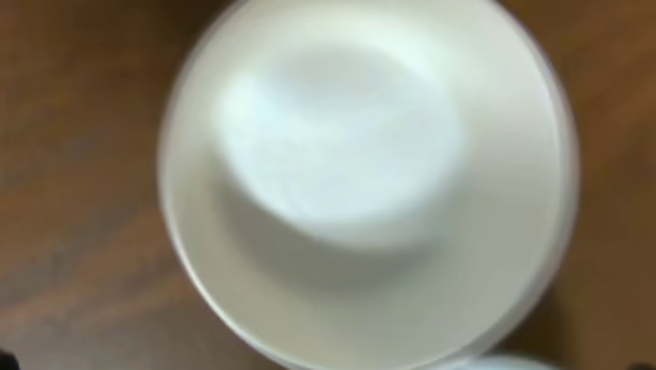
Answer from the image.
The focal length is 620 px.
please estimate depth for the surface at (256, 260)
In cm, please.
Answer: 21.0cm.
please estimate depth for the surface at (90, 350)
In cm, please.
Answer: 20.3cm.
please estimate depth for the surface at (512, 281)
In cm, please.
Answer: 18.5cm.
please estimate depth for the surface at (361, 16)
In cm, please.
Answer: 19.6cm.
